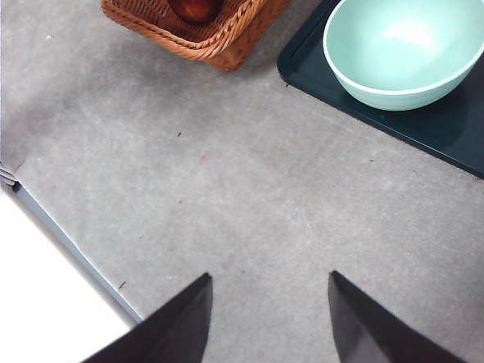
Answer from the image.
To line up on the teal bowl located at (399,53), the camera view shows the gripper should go up.
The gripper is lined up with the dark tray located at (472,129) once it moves 6.3 inches right and 0.6 inches up.
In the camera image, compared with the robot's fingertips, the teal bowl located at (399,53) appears higher.
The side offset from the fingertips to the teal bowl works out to 4.6 inches right.
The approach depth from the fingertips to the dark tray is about 7.5 inches.
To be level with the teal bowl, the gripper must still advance 10.0 inches.
